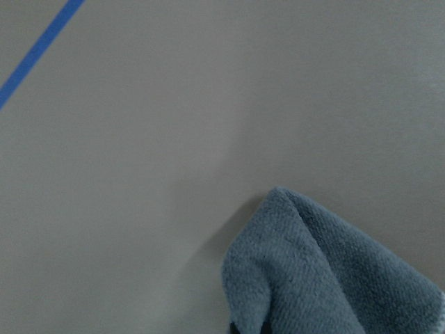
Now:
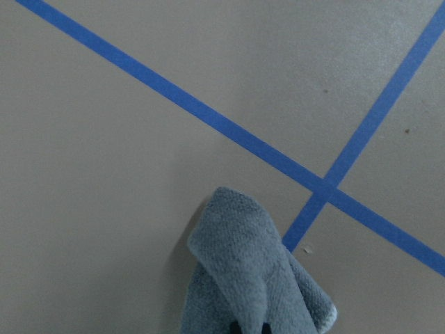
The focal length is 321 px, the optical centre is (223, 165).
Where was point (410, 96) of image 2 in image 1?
out of view
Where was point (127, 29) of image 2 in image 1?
out of view
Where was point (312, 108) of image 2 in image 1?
out of view
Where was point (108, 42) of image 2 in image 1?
out of view
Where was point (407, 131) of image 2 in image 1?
out of view
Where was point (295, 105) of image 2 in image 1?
out of view
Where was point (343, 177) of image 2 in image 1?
out of view
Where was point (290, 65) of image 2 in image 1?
out of view
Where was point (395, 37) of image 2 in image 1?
out of view
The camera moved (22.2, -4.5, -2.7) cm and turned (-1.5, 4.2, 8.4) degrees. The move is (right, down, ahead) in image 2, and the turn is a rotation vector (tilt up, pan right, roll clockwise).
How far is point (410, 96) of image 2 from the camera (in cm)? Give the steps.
Same point in image 1: out of view, so can't triangulate
Depth by eye ≈ 19.3 cm
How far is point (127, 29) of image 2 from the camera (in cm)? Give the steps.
Same point in image 1: out of view, so can't triangulate
Depth by eye ≈ 20.9 cm
